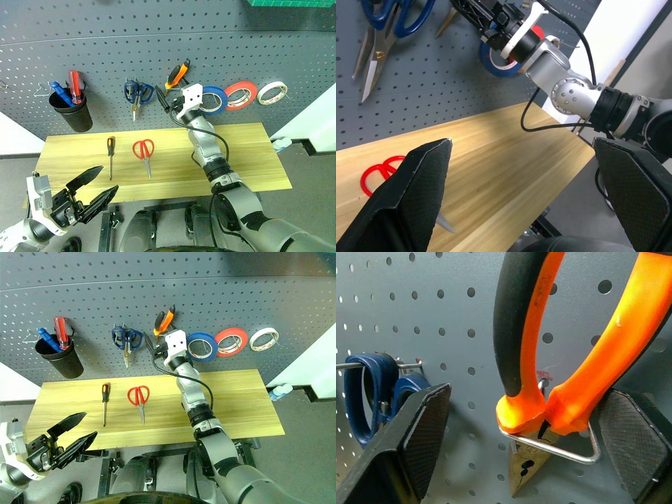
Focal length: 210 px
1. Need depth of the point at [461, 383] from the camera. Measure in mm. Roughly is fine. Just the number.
137
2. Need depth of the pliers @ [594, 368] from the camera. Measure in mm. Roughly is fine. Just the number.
80
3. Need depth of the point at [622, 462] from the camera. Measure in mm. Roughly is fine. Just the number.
76
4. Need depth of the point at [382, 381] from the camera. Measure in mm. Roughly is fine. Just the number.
137
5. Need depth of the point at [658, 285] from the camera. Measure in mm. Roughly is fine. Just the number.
63
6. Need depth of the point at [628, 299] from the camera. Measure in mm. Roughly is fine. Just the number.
68
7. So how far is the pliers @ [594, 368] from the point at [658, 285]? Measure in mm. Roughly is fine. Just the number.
33
